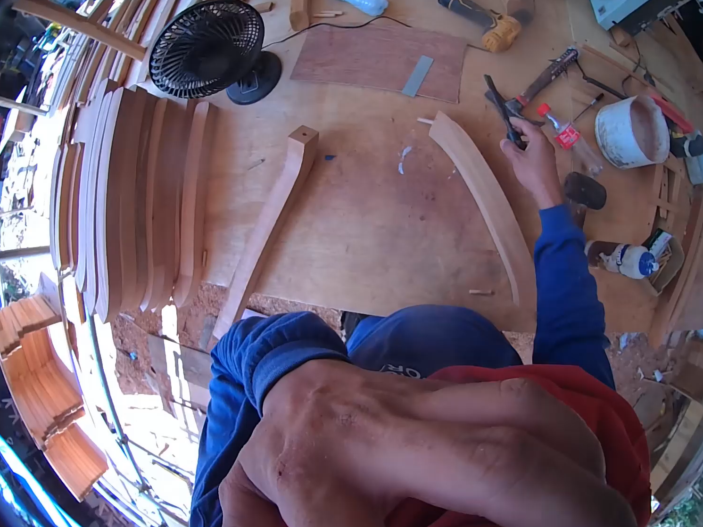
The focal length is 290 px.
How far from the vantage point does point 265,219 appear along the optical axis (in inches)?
22.34

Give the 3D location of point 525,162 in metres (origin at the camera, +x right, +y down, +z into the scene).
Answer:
(0.243, -0.142, 0.336)

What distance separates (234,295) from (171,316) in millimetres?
1373

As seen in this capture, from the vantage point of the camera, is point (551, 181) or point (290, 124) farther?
point (290, 124)

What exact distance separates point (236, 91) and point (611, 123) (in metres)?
0.835

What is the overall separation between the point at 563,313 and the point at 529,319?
0.182 m

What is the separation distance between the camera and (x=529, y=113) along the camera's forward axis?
44.5 centimetres

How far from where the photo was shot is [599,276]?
46.5 cm

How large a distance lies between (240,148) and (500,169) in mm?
563

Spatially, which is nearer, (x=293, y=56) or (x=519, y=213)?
(x=519, y=213)

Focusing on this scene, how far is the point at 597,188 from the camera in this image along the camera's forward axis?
0.414 m

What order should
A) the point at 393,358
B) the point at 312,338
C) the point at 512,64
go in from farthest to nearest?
the point at 512,64
the point at 393,358
the point at 312,338

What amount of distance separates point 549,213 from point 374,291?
1.204 ft

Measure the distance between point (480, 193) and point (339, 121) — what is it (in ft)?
1.039

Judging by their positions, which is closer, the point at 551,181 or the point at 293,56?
the point at 551,181

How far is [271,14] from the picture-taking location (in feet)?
1.743

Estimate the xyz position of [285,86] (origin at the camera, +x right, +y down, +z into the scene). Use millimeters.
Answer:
(-154, -395, 555)

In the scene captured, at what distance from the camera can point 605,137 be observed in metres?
0.385

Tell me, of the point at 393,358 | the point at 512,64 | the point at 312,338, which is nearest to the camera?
the point at 312,338

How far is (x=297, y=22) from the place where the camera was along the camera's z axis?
1.648 feet

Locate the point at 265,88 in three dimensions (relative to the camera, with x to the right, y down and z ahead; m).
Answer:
(-0.204, -0.399, 0.557)

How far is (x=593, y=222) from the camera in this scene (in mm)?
441

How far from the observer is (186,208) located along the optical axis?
601 mm
